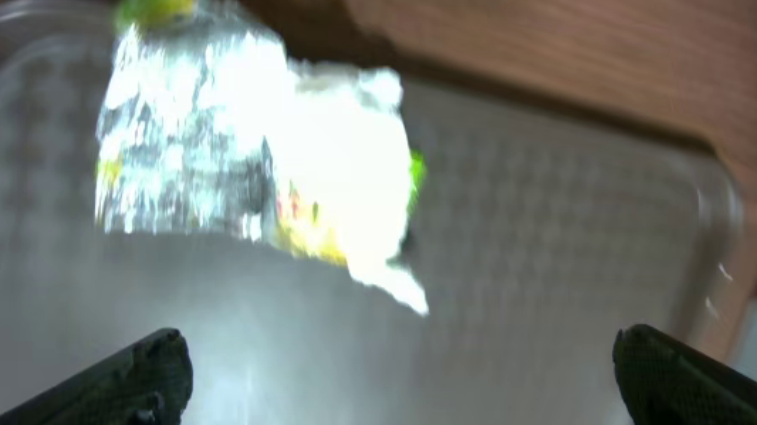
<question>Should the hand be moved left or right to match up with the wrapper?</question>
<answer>left</answer>
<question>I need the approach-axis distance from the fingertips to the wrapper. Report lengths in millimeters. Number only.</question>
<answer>91</answer>
